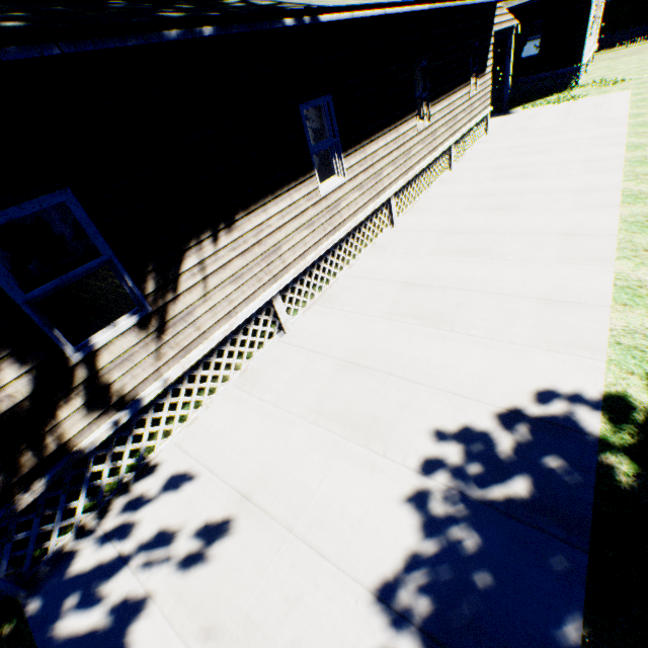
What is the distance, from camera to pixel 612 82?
1738cm

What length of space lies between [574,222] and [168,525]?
9.43m

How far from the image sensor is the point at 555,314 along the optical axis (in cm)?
516

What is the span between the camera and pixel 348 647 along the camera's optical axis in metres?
2.74

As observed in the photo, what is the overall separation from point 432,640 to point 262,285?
4943 mm

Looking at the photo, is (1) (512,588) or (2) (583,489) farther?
(2) (583,489)

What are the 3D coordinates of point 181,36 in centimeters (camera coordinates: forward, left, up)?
(285, 125, 252)

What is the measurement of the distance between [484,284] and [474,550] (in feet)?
15.2

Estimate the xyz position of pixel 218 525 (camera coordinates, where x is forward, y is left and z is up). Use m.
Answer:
(3.82, 1.25, -2.38)

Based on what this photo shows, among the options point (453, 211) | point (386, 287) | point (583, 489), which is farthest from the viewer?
point (453, 211)

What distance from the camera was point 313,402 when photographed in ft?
16.3

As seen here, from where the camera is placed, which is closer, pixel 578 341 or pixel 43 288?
pixel 43 288

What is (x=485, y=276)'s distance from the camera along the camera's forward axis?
6.41 m

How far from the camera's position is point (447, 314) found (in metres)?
5.81

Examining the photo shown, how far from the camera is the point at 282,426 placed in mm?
4734

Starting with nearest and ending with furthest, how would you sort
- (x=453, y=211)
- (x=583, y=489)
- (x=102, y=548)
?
(x=583, y=489) < (x=102, y=548) < (x=453, y=211)

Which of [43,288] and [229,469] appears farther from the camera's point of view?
[229,469]

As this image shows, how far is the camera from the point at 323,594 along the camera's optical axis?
10.1 ft

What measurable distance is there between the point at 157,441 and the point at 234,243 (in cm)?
322

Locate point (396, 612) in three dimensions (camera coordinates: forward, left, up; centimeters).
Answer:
(284, -64, -253)

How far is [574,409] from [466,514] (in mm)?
1893

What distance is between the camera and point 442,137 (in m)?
11.0

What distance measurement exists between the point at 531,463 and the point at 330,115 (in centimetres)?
667
